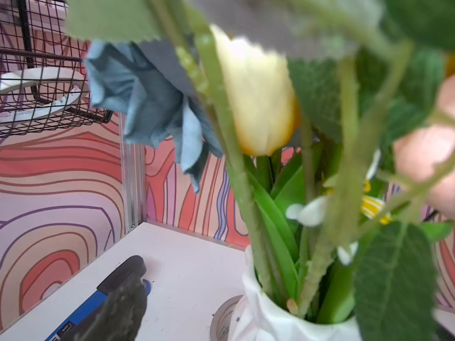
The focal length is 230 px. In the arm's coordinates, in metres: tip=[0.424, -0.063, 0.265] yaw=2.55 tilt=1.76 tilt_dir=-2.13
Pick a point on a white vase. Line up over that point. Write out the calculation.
White vase: pixel (272, 340)
Going straight down, the gripper lands at: (254, 290)
Error right in the picture ≈ 0.014 m
Error up in the picture ≈ 0.006 m (measured in the arm's xy plane; from this camera angle, the point appears below the landing spot)
Picture right, in the arm's axes = (cos(yaw), sin(yaw)) = (cos(2.55), sin(2.55)) = (-0.830, 0.558)
Picture up, in the arm's axes = (-sin(yaw), cos(yaw)) = (-0.558, -0.830)
Move = error right · picture right + error up · picture up = 0.014 · (-0.830, 0.558) + 0.006 · (-0.558, -0.830) = (-0.015, 0.003) m
New position = tip + move = (0.424, -0.063) + (-0.015, 0.003) = (0.409, -0.060) m
Length of the move = √((-0.015)² + 0.003²) = 0.015 m
Lined up before moving (within 0.02 m)? 0.015 < 0.02, so yes
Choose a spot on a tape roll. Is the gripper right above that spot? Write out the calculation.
Tape roll: pixel (11, 81)
Going straight down, the gripper lands at: (254, 290)
Error right in the picture ≈ -0.194 m
Error up in the picture ≈ 0.106 m
Picture right, in the arm's axes = (cos(yaw), sin(yaw)) = (cos(2.55), sin(2.55)) = (-0.830, 0.558)
Picture up, in the arm's axes = (-sin(yaw), cos(yaw)) = (-0.558, -0.830)
Move = error right · picture right + error up · picture up = -0.194 · (-0.830, 0.558) + 0.106 · (-0.558, -0.830) = (0.102, -0.196) m
New position = tip + move = (0.424, -0.063) + (0.102, -0.196) = (0.526, -0.259) m
Length of the move = √(0.102² + (-0.196)²) = 0.221 m
Lined up (within 0.02 m)? 0.221 ≥ 0.02, so no
